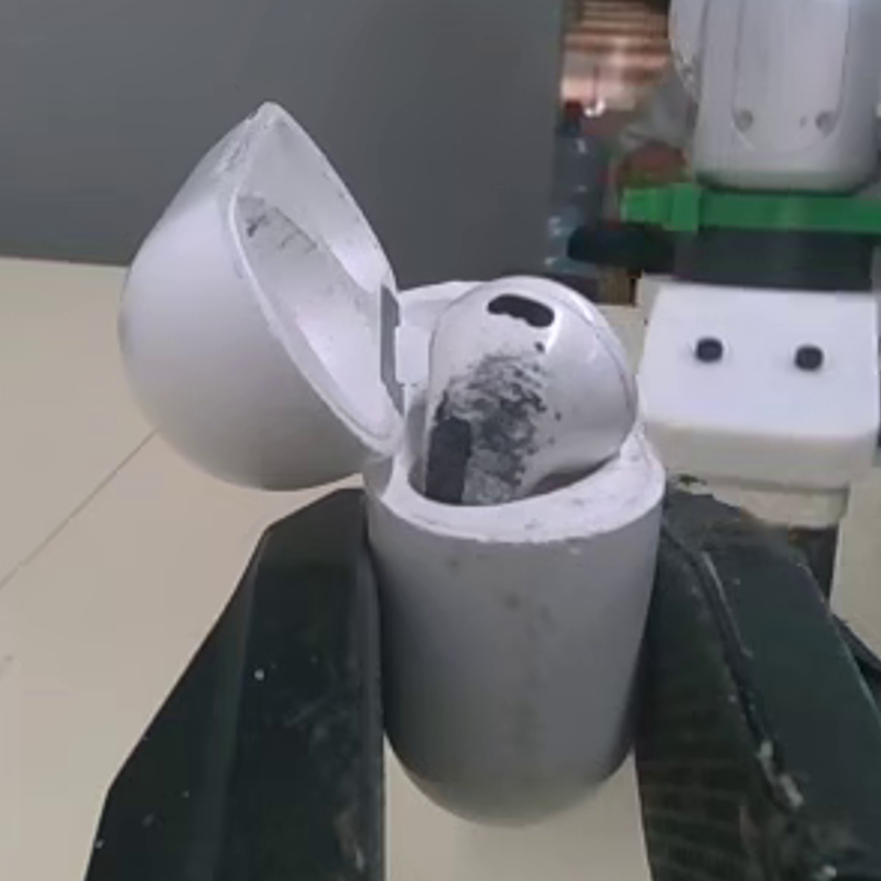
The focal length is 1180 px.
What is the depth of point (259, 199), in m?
0.080
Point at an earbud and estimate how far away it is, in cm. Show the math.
Location: (528, 391)
Edge pixels: (530, 280), (530, 495)
Size in pixels = 495 - 280 = 215 px
Actual size ≈ 1.5 cm
Depth = focal length * actual size / size in pixels = 1180 * 1.5 / 215 = 8.2 cm
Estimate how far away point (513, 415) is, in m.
0.076
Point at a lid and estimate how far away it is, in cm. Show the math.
Location: (262, 295)
Edge pixels: (188, 181), (337, 478)
Size in pixels = sqrt((337 - 188)^2 + (478 - 181)^2) = 332 px
Actual size ≈ 2.3 cm
Depth = focal length * actual size / size in pixels = 1180 * 2.3 / 332 = 8.2 cm
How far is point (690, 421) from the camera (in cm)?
23.5
